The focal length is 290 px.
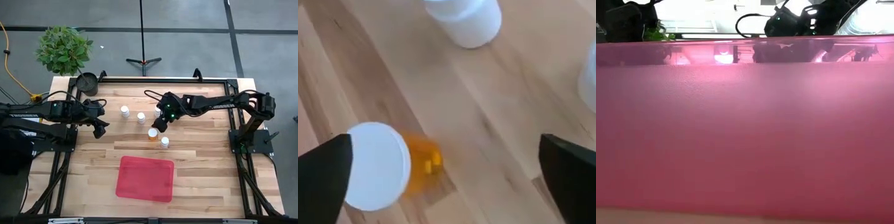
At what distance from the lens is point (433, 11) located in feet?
0.52

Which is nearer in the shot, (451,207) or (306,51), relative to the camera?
(451,207)

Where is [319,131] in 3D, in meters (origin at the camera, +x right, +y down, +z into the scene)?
(-0.111, 0.017, 0.243)

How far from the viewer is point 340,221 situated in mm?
224

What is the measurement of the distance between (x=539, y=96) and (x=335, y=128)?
6.40 inches

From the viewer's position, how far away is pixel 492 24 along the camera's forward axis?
189mm

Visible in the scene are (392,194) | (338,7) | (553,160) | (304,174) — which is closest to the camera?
(304,174)

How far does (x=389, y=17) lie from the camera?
236 mm

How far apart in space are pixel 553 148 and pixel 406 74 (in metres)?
0.15

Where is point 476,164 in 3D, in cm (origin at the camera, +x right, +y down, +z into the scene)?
(1.9, 3.5, 19.7)

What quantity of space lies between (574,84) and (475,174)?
0.277ft

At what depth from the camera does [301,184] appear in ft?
0.22

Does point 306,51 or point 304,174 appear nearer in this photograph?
point 304,174

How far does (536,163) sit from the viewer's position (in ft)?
0.61

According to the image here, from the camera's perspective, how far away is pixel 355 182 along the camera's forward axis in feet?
0.49

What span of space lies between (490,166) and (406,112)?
73 millimetres

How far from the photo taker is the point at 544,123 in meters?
0.19

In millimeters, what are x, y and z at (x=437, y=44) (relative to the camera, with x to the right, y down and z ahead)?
(-8, -52, 218)

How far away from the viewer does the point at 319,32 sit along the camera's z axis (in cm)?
25.9

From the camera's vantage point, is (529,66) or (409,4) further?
(409,4)

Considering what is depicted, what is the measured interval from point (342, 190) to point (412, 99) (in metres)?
0.13

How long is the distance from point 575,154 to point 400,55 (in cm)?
16.7

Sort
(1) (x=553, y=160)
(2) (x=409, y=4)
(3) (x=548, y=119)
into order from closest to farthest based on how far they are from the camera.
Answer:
(1) (x=553, y=160), (3) (x=548, y=119), (2) (x=409, y=4)
